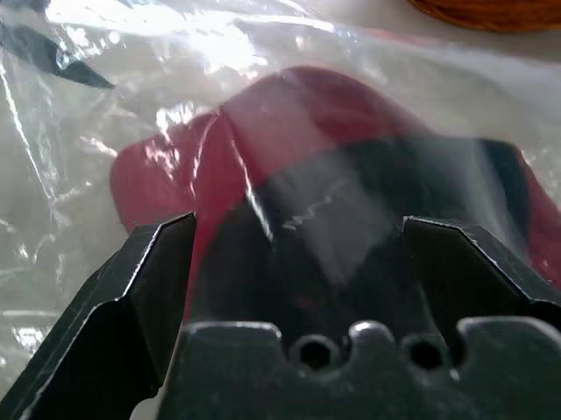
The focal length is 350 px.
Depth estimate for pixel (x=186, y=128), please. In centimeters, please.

16.4 cm

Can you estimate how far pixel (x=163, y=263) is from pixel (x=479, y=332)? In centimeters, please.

6.1 cm

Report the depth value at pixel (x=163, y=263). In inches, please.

2.9 in

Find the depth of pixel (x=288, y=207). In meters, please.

0.140 m

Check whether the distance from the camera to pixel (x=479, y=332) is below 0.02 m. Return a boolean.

false

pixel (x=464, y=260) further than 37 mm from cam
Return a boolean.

true

